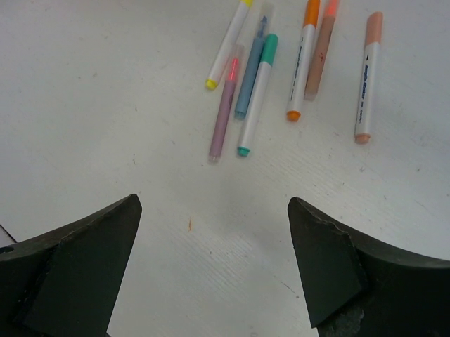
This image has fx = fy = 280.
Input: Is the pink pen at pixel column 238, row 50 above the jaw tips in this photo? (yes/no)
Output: Yes
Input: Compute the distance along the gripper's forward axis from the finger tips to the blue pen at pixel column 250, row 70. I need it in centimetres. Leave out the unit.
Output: 16.7
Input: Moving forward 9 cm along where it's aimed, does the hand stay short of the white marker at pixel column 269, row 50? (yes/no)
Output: Yes
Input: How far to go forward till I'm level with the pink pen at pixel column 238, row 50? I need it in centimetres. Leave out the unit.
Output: 19.3
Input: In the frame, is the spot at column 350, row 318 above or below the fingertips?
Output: Below
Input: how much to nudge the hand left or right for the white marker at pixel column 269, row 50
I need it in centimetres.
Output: 4.8 right
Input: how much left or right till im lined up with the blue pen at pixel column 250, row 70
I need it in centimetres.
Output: 3.0 right
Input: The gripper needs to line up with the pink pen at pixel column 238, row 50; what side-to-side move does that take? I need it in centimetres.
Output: 1.8 right
